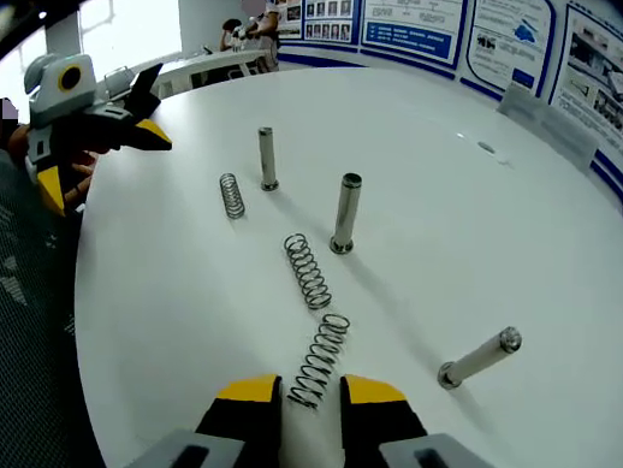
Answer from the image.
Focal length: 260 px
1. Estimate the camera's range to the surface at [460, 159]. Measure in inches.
Looks like 12.0in.
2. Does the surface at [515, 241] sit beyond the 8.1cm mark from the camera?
Yes.
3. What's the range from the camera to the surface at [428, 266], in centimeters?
About 17.1cm from the camera.
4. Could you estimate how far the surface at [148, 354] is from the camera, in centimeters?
11.8cm, roughly.
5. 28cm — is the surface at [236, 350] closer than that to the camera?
Yes.
